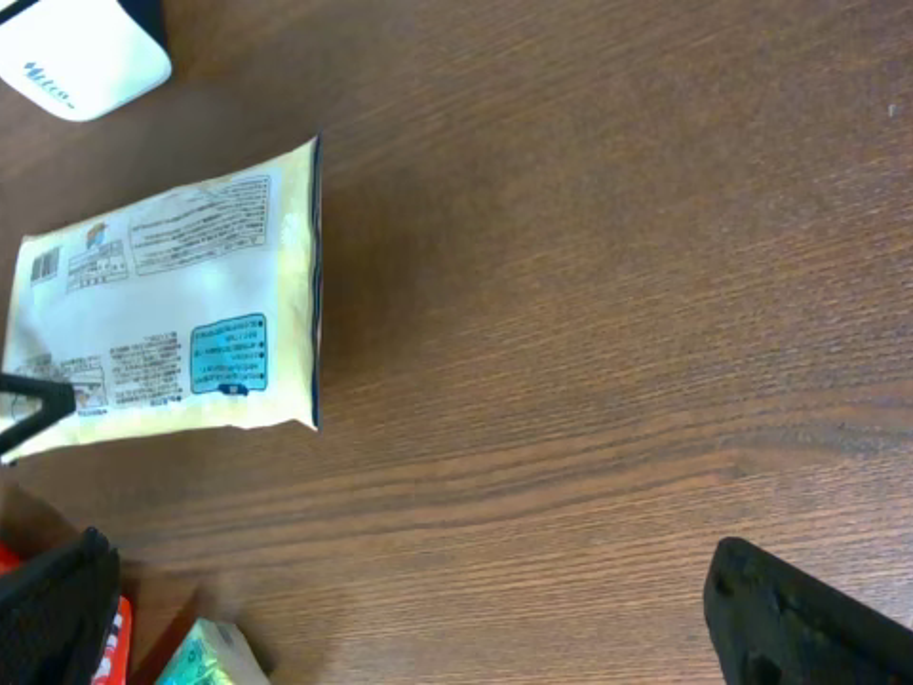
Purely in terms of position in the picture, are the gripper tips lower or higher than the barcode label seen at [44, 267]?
In the picture, the gripper tips appear lower than the barcode label seen at [44, 267].
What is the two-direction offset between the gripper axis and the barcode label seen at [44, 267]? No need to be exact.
The gripper should go 20 cm to the left and 3 cm down.
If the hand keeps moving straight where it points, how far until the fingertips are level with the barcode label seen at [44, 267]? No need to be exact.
25 cm more.
